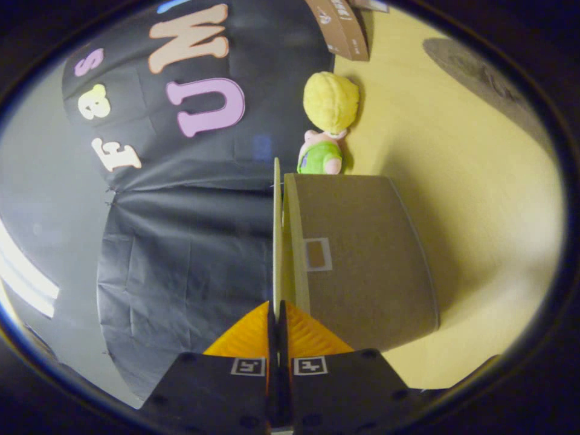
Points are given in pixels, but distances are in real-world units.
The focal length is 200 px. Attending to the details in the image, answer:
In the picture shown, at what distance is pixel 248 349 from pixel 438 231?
252 millimetres

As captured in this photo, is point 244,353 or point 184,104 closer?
point 244,353

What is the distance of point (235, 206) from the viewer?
3.027 feet

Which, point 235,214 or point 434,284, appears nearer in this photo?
point 434,284

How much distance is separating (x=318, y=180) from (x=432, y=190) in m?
0.159

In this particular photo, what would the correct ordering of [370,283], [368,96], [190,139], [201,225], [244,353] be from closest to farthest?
[244,353], [370,283], [368,96], [190,139], [201,225]

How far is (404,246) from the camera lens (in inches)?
8.46

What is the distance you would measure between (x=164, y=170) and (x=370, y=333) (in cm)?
112.9

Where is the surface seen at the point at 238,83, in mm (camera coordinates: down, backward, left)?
(-562, -541, 173)

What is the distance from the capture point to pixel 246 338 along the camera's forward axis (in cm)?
8.8

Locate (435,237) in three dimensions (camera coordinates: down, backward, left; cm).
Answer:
(2.8, -20.7, -19.1)

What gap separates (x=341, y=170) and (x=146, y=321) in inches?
45.02

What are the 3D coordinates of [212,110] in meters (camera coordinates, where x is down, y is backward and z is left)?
(-0.494, -0.641, 0.300)

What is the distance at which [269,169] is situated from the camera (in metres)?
0.921

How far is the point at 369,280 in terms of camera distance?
0.182 metres

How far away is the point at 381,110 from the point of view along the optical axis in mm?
277

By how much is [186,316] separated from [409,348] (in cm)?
86.8

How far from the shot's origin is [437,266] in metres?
0.199

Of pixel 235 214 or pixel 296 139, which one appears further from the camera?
pixel 235 214

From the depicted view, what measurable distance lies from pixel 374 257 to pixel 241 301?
71.5 centimetres

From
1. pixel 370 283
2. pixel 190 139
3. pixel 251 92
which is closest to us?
pixel 370 283

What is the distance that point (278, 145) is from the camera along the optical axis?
808mm

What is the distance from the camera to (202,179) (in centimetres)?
95.0
